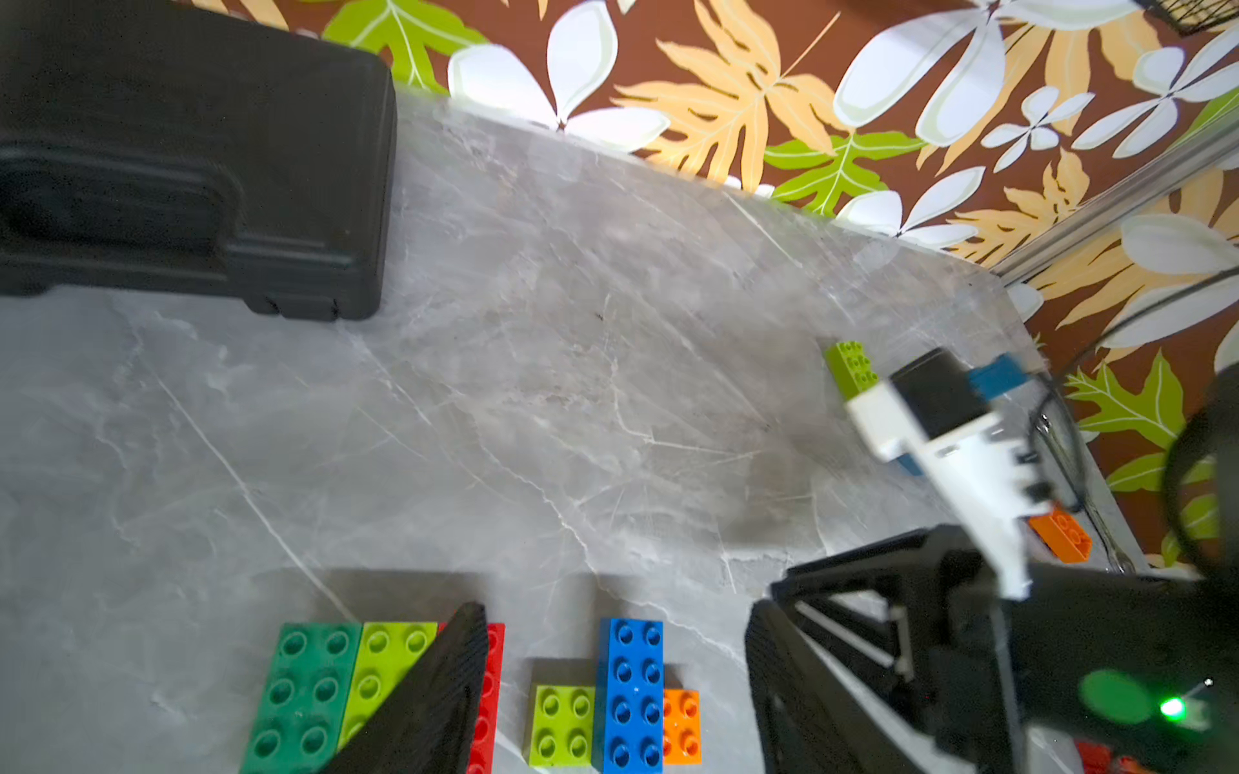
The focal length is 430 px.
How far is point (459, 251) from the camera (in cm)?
34.5
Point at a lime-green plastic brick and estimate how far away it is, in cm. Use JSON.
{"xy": [561, 740], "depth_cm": 22.1}
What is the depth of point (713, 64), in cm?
43.0
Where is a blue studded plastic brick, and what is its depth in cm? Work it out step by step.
Location: (626, 707)
Edges: (596, 696), (662, 697)
Span in pixels = √((662 - 596)² + (697 - 696)²) = 66 px
Physical span ≈ 3.5 cm
Distance = focal length × physical span / span in pixels = 430 × 3.5 / 66 = 22.8 cm
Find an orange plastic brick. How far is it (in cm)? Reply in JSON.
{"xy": [1060, 530], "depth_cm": 42.6}
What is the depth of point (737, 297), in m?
0.437
